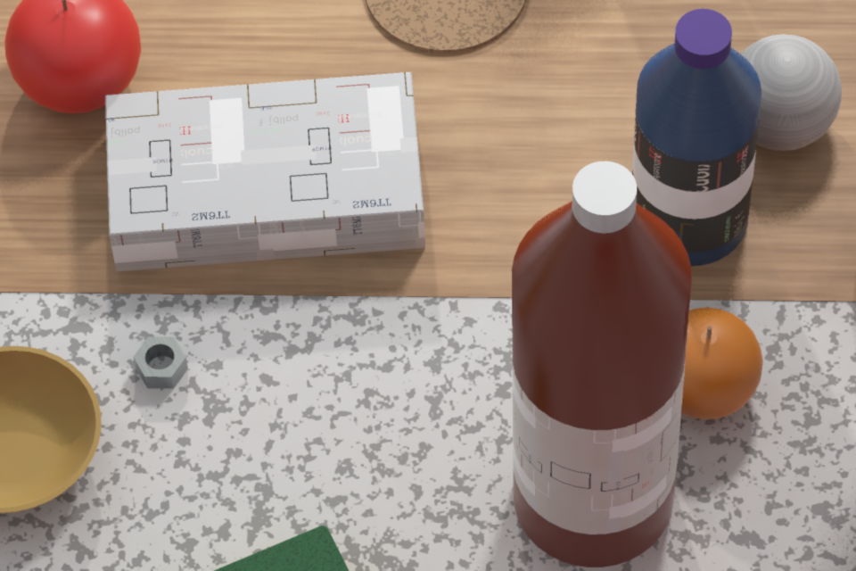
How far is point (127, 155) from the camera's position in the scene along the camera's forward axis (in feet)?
6.213

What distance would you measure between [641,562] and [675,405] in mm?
140

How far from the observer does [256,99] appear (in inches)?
75.26

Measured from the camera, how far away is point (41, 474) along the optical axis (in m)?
1.831

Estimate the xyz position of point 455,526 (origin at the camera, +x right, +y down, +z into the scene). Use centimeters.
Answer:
(1.5, 13.2, 181.2)

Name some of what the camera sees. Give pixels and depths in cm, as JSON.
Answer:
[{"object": "nut", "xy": [156, 351], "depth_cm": 186.7}, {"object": "box", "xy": [263, 171], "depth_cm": 188.6}]

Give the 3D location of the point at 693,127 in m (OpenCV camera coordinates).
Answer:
(0.142, -0.085, 1.781)

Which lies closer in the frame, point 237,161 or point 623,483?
point 623,483

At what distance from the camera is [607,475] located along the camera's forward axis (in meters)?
1.707

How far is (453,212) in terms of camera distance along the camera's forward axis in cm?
191.6

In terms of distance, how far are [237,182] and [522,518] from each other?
0.258 metres

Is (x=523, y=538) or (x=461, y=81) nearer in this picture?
(x=523, y=538)

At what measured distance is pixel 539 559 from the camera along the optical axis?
5.908 ft

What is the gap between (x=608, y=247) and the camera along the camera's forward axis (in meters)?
1.568

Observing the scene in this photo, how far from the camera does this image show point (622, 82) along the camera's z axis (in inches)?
77.18

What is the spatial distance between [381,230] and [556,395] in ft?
0.880

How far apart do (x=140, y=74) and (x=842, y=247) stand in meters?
0.427
